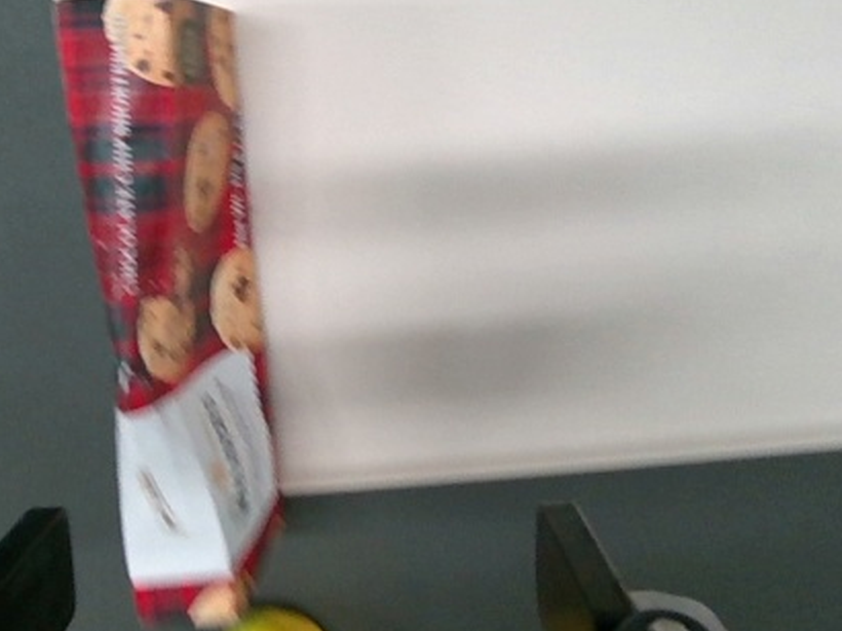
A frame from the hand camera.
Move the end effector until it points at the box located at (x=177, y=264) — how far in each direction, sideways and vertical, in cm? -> Left 5.4 centimeters, then up 2.6 centimeters
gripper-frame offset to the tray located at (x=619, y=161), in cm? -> Right 12.6 centimeters, then up 6.1 centimeters, then forward 19.2 centimeters
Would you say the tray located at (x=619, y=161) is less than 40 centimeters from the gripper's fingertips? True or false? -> True
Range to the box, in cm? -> 29.7 centimeters
